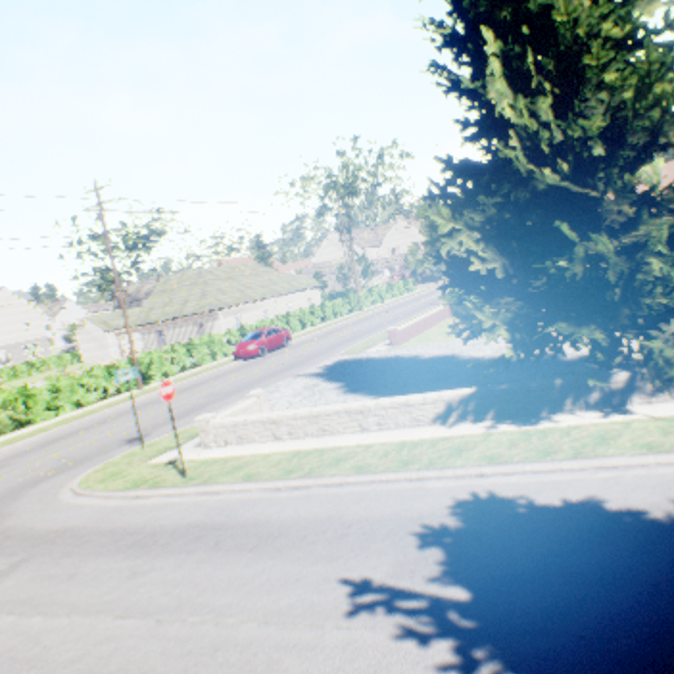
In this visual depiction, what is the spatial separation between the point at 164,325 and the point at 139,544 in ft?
159

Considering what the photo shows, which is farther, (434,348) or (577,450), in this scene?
(434,348)

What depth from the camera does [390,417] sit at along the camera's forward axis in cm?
1473

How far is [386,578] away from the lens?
26.6 feet

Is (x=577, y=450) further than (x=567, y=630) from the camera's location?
Yes

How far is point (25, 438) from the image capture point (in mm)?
26615

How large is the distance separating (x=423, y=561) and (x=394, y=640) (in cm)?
164

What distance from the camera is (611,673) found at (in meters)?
5.51

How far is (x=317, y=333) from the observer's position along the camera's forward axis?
48.8 meters

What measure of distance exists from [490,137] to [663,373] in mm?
5987

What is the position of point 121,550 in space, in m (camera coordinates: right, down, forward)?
(-3.76, 3.71, 11.41)

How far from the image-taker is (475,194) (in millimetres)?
13711

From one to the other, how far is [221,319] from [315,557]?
51095 mm

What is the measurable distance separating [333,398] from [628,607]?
14807 mm

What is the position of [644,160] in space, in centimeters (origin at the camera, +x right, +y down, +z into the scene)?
(611, -351, 1163)

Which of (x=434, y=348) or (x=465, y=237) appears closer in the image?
(x=465, y=237)

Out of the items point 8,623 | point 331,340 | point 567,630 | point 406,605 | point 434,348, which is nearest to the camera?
point 567,630

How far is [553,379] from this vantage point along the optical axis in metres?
13.0

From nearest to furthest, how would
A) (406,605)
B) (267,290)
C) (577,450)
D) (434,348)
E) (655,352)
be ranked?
(406,605)
(577,450)
(655,352)
(434,348)
(267,290)

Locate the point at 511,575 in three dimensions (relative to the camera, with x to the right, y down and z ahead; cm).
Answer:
(210, 281, 746)

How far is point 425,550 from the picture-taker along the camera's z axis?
28.3 feet

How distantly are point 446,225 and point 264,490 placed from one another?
21.4 ft

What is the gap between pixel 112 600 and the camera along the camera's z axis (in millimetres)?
9473
